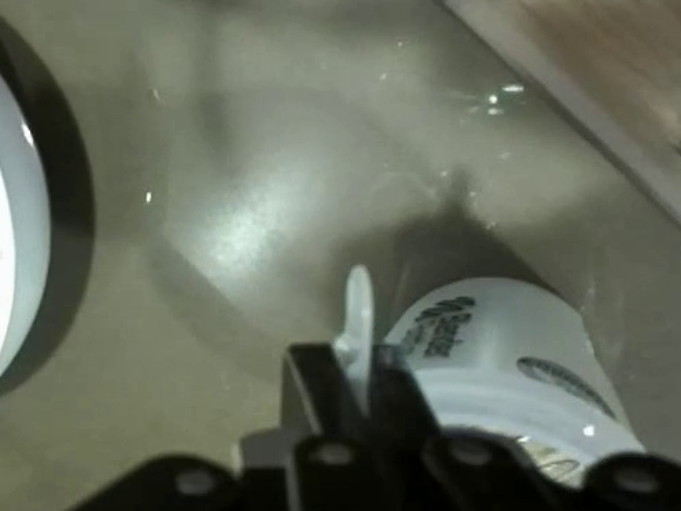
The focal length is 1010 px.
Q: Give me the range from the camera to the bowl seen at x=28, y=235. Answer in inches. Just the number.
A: 12
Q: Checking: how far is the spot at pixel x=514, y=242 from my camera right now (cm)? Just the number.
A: 33
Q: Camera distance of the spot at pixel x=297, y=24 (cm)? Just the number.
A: 32
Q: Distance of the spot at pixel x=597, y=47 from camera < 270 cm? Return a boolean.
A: True
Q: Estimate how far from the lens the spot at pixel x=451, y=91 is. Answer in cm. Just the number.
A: 32
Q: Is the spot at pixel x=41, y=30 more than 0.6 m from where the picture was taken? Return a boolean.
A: False
